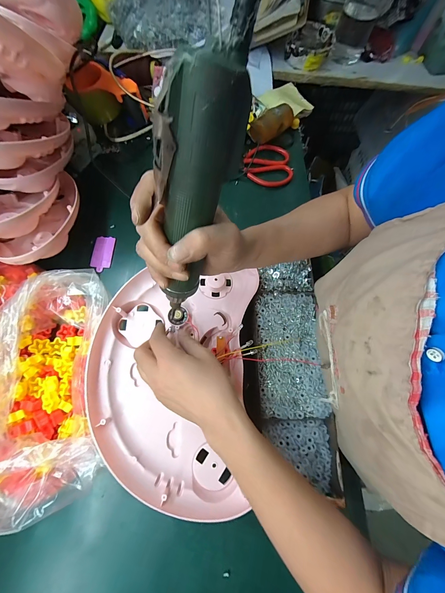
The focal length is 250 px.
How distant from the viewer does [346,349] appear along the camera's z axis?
0.756 ft

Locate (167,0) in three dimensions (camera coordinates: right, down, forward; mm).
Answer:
(-122, -654, 544)

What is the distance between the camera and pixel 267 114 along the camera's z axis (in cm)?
50.8

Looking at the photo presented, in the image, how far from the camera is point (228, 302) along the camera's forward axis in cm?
39.0

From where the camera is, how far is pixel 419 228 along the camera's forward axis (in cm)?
20.4

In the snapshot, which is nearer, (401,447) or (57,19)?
(401,447)

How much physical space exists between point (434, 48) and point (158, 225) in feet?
2.845

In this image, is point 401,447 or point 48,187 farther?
point 48,187

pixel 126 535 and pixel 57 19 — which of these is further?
pixel 57 19

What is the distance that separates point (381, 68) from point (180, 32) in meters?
0.488

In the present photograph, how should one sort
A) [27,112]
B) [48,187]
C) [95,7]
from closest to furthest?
[27,112] → [48,187] → [95,7]

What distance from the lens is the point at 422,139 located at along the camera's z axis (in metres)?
0.231

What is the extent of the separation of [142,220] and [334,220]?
0.849 feet

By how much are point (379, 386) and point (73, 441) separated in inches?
13.23

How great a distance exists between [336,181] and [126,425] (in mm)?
1193

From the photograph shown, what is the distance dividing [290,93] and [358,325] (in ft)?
2.041

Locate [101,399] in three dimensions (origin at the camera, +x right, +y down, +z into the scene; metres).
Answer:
(-0.158, 0.134, 0.322)

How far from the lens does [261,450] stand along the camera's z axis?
9.39 inches

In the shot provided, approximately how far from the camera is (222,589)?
30.8 centimetres

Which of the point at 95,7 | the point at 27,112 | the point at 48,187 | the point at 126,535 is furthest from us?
the point at 95,7

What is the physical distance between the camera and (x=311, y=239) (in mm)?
324

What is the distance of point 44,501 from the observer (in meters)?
0.266

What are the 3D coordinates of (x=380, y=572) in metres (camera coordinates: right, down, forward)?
(0.141, 0.245, 0.219)
